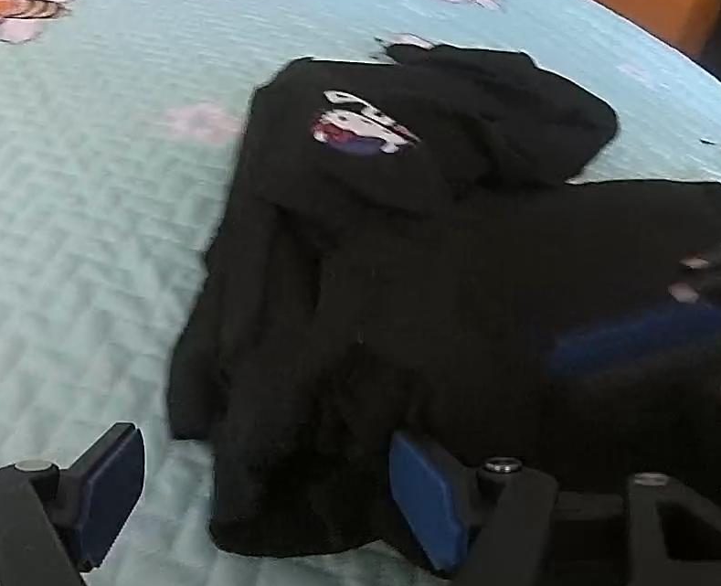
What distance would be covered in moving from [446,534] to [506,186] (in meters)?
0.363

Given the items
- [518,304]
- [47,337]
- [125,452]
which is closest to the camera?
[125,452]

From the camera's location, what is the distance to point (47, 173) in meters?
0.347

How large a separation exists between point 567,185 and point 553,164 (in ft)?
0.059

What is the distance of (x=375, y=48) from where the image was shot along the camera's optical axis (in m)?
0.581

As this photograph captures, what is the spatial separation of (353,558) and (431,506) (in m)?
0.138

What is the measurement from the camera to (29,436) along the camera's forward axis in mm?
232

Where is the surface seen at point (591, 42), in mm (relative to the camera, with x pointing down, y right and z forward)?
(-310, 300, 785)

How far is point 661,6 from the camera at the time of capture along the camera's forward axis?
1364mm

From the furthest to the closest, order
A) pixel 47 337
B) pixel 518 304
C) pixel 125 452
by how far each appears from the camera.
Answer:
pixel 518 304
pixel 47 337
pixel 125 452

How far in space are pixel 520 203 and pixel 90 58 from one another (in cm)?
32.7

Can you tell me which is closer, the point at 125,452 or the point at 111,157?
the point at 125,452

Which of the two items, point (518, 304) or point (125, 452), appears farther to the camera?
point (518, 304)

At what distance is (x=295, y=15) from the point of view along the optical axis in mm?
605

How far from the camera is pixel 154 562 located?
211 millimetres

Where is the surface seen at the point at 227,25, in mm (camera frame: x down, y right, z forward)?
(-234, -112, 553)

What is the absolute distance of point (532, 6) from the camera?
83.1cm

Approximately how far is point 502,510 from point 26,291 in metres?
0.261

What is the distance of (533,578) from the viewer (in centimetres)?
7.2

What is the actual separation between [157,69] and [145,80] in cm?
2.1

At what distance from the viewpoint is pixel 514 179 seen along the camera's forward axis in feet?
1.439

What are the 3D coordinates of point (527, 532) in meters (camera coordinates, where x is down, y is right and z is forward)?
(0.031, 0.022, 0.083)
